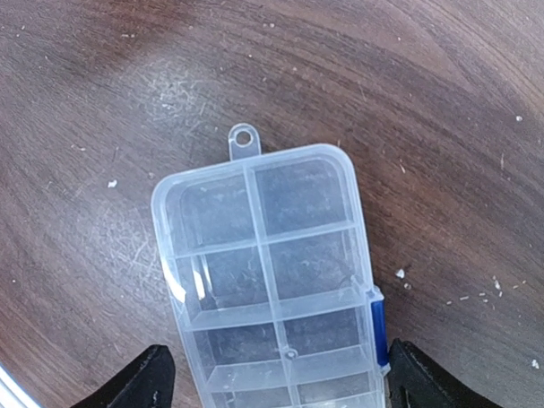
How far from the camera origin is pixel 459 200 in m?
0.106

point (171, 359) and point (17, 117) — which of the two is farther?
point (17, 117)

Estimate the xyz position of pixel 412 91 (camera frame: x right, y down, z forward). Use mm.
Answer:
(56, -45, 107)

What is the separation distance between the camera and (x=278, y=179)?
0.111 meters

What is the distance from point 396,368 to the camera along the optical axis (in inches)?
3.20

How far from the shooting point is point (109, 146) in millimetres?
116

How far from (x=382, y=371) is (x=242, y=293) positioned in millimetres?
62

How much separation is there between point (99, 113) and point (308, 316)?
122mm

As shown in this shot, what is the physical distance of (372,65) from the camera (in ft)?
0.354

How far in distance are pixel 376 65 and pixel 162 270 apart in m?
0.118

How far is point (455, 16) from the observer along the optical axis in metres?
0.105

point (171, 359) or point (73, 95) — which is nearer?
point (171, 359)

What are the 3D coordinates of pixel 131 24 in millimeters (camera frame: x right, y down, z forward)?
(-66, -84, 115)

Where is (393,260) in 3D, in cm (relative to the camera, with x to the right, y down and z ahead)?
(4.6, 2.1, 10.8)

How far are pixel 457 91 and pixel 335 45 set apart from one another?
0.055 m

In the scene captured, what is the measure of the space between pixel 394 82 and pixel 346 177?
4.5 cm

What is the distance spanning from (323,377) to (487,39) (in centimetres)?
16.5

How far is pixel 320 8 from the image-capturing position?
0.358 ft

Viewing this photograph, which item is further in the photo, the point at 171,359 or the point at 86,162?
the point at 86,162

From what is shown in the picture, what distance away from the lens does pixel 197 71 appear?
4.44 inches

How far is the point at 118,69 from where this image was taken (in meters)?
0.116
